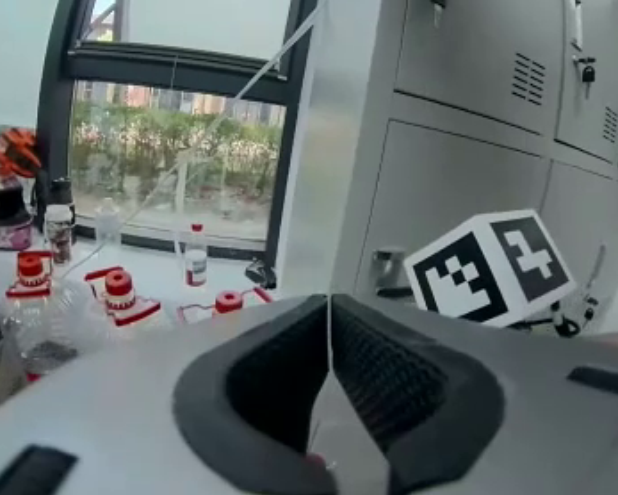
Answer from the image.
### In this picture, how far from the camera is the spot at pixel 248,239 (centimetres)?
About 108.1cm from the camera.

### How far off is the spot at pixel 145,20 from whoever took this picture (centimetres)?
Approximately 68.0cm.

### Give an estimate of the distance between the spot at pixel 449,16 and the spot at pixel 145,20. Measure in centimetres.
They're about 108.0cm apart.

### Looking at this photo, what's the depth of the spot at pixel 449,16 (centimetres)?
19.9cm.

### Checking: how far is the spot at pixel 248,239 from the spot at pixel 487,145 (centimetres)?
I'd say 93.6cm.

